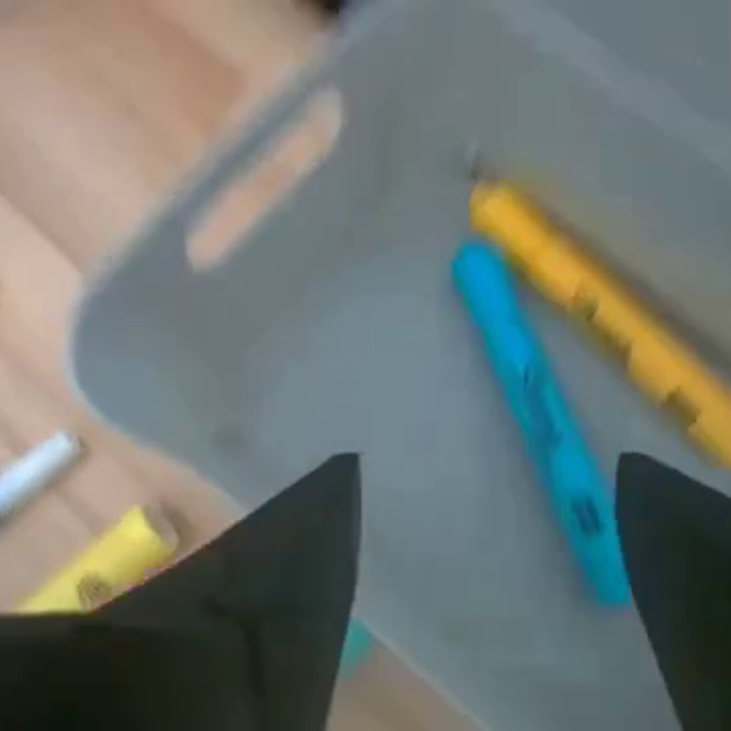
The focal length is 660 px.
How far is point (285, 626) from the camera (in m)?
0.066
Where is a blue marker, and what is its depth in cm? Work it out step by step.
Pixel: (543, 419)
Endpoints: (470, 243), (624, 603)
Size in pixels = sqrt((624 - 470)**2 + (603 - 243)**2) = 392 px
True size ~ 12.4 cm
Depth = focal length * true size / size in pixels = 660 * 12.4 / 392 = 20.9 cm
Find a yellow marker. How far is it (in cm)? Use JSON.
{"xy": [618, 350], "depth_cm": 21.6}
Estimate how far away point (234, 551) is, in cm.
7.0
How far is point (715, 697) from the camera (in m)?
0.077
